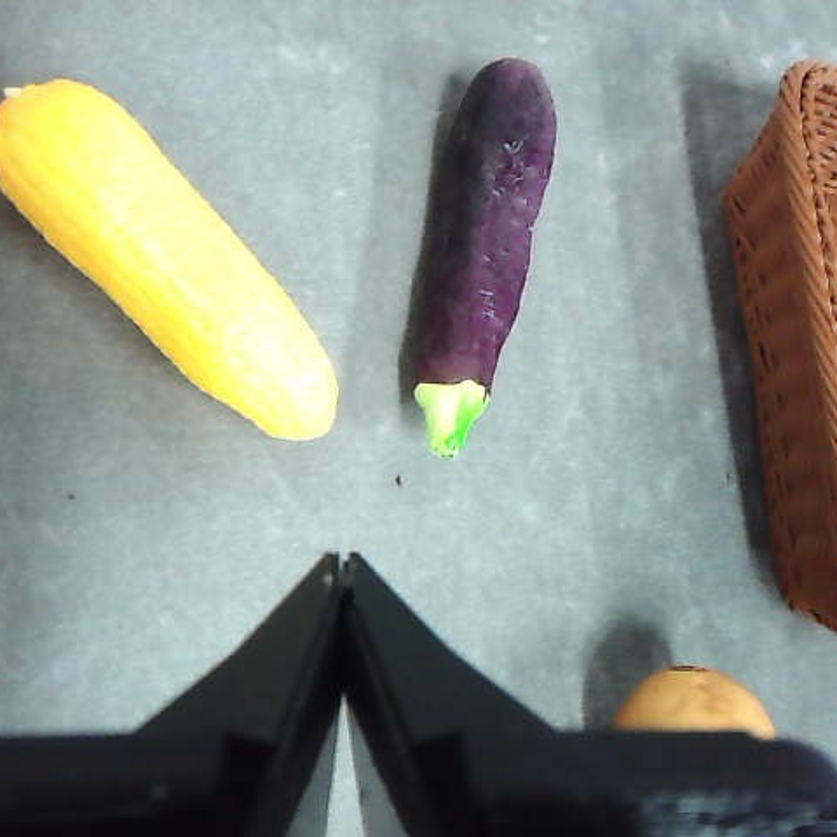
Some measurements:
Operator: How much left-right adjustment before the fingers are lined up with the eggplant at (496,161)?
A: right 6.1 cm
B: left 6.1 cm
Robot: A
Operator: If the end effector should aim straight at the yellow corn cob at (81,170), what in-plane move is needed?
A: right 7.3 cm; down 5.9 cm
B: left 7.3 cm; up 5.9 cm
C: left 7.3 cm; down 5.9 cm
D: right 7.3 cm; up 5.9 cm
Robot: B
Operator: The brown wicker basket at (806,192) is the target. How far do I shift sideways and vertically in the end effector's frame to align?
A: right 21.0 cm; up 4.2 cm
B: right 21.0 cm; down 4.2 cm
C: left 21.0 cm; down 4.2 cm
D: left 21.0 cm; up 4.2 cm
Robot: A
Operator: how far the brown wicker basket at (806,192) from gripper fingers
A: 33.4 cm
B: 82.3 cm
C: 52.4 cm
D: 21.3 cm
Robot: A
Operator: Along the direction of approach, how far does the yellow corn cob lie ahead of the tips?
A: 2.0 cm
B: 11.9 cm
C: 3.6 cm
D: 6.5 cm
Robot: B
